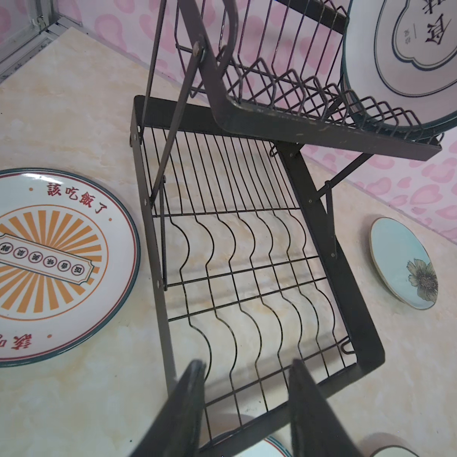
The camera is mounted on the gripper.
How far is it from the fingertips to the dish rack near (260,302) in m? Digits only. 0.280
Which way is the navy lettered-rim plate near (14,259) from the gripper, left or right? left
Need depth of the navy lettered-rim plate near (14,259) from the camera. Measure in m. Digits only. 0.268
